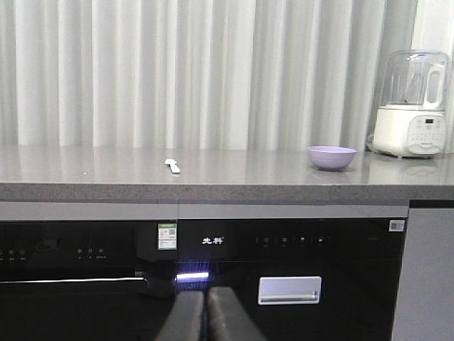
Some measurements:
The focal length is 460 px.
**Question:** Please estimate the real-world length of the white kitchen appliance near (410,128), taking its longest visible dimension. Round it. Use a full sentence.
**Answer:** The maximum extent of the white kitchen appliance near (410,128) is roughly 36 centimeters.

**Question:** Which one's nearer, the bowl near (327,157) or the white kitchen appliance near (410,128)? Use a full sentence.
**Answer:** Of the bowl near (327,157) and the white kitchen appliance near (410,128), nearest the camera position is the bowl.

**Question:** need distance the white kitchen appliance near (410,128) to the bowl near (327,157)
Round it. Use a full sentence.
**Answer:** The real-world distance between the white kitchen appliance near (410,128) and the bowl near (327,157) is approximately 46 centimeters.

